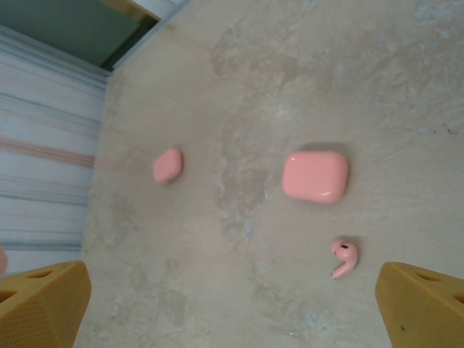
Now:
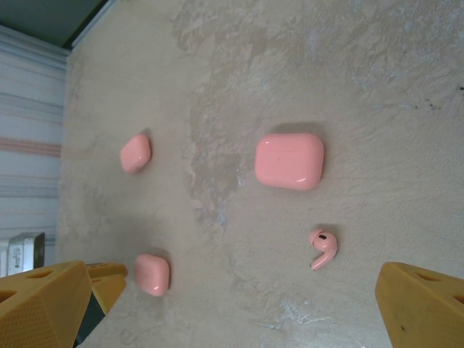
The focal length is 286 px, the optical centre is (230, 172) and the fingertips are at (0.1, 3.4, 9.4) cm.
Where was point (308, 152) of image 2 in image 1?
[333, 168]
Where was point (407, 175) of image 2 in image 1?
[425, 192]
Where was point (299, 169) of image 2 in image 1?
[324, 183]
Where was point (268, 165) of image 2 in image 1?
[295, 179]
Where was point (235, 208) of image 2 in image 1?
[260, 219]
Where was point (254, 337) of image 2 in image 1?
[273, 344]
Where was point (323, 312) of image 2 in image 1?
[343, 320]
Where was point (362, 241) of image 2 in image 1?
[382, 253]
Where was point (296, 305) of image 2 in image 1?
[316, 313]
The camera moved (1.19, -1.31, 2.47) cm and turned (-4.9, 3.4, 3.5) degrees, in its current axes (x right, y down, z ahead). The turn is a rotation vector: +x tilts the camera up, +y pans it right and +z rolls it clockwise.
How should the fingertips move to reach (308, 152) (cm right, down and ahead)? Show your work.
Match in image 1: (333, 168)
Lens distortion: small
Corrected for the turn = (333, 168) rotated by (4.9, -3.4, -3.5) degrees = (314, 138)
Disparity in y = 138 - 152 = -14 px
Pixels from centre = 138 - 172 = -34 px
Depth = (focal length * move down - pixels from centre * move ahead) / disparity = (286 * (-1.31) - (-34) * 2.47) / (-14) = (-374.66 - (-83.98)) / (-14) = -290.68 / (-14) = 20.8 cm
Right of the camera = (x - centre x) * depth / focal length = (308 - 230) * 20.8 / 286 = 5.7 cm
Down from the camera = (y - centre y) * depth / focal length = (152 - 172) * 20.8 / 286 = -1.5 cm
From the fingertips = (right, down, depth) - fingertips = (5.7, -1.5, 20.8) - (0.1, 3.4, 9.4) = (5.6, -4.9, 11.4) cm
Between the fingers? no
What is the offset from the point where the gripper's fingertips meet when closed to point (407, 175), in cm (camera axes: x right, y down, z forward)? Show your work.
Match in image 1: (425, 192)
Lens distortion: small
Corrected for the turn = (425, 192) rotated by (4.9, -3.4, -3.5) degrees = (401, 156)
Disparity in y = 156 - 175 = -19 px
Pixels from centre = 156 - 172 = -16 px
Depth = (focal length * move down - pixels from centre * move ahead) / disparity = (286 * (-1.31) - (-16) * 2.47) / (-19) = (-374.66 - (-39.52)) / (-19) = -335.14 / (-19) = 17.6 cm
Right of the camera = (x - centre x) * depth / focal length = (407 - 230) * 17.6 / 286 = 10.9 cm
Down from the camera = (y - centre y) * depth / focal length = (175 - 172) * 17.6 / 286 = 0.2 cm
From the fingertips = (right, down, depth) - fingertips = (10.9, 0.2, 17.6) - (0.1, 3.4, 9.4) = (10.8, -3.2, 8.2) cm
Between the fingers? no
